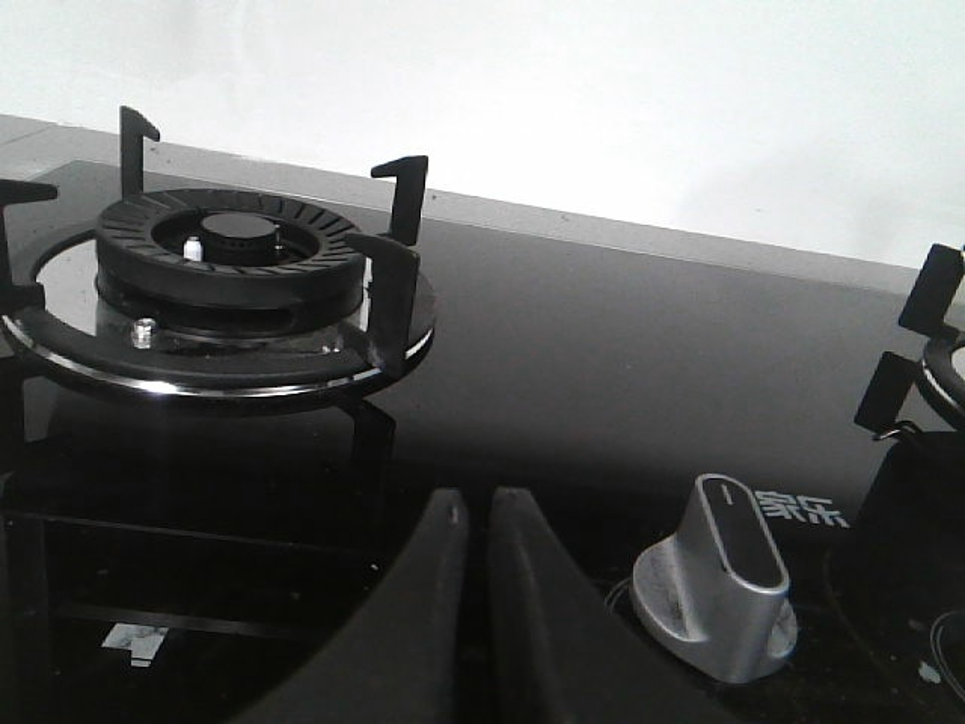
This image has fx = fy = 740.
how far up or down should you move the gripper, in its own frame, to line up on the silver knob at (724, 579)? Go 40 millimeters down.
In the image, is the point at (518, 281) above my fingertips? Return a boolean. True.
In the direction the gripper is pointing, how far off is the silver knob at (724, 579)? I'd say 41 millimeters.
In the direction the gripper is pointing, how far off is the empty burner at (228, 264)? I'd say 200 millimeters.
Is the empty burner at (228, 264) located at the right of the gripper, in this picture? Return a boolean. False
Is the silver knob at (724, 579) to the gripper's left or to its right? Right for the silver knob at (724, 579).
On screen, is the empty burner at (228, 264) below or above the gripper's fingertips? The empty burner at (228, 264) appears above the gripper's fingertips in the picture.
